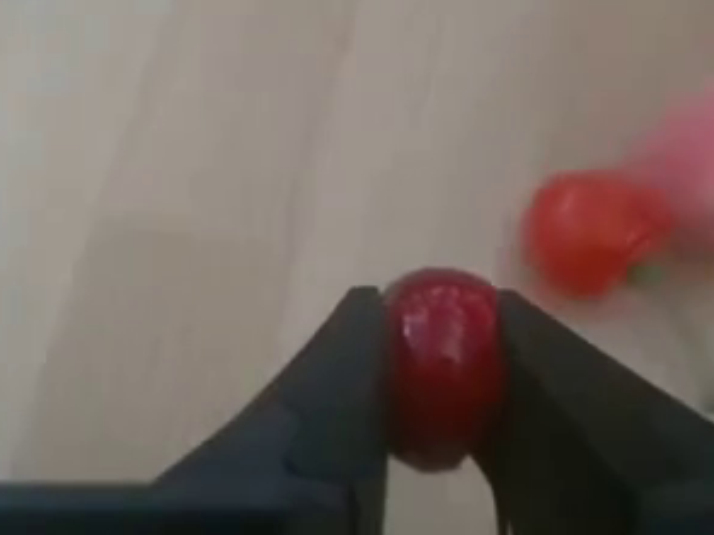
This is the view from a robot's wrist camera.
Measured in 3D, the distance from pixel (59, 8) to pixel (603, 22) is 14 centimetres.
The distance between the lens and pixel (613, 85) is 18 centimetres.
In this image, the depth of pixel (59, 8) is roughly 19 centimetres.
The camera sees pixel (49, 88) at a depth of 19 centimetres.
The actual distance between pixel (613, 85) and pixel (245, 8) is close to 9 centimetres.
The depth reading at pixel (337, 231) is 17 centimetres.
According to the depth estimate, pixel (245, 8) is 19 centimetres from the camera.
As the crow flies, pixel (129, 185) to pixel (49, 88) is 3 centimetres.
